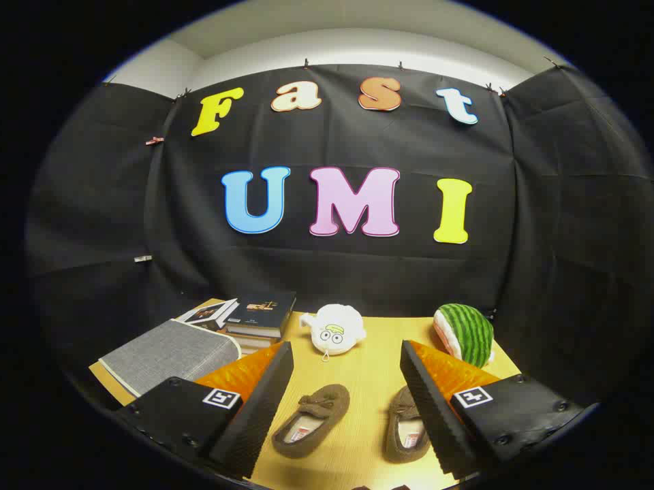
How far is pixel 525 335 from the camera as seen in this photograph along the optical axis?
2.330 feet

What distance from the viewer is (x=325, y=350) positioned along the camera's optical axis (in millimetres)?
565

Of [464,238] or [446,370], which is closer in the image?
[446,370]

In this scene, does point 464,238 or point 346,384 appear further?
point 464,238

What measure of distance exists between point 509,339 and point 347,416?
3.545 ft

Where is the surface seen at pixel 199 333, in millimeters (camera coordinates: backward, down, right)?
(-376, 205, -271)

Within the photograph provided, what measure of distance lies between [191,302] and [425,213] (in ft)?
4.172

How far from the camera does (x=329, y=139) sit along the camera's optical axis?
0.842 metres

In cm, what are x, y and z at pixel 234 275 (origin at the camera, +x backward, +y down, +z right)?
(-97.6, 16.1, -43.8)

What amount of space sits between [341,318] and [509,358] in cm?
54.8

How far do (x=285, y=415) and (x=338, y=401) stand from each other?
13.8cm

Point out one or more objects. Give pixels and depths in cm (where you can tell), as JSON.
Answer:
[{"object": "grey fabric storage box", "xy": [172, 354]}, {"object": "watermelon-slice plush", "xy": [466, 333], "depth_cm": 43.0}, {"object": "white plush toy", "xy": [335, 330], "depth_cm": 58.4}, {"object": "wooden table", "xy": [366, 374], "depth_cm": 47.7}]

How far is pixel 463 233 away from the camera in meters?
0.863

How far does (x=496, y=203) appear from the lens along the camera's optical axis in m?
0.816

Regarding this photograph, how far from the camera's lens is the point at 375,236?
90.7cm

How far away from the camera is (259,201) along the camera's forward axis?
3.020 feet

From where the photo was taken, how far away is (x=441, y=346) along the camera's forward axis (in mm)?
564

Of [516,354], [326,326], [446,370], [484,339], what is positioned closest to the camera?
[446,370]
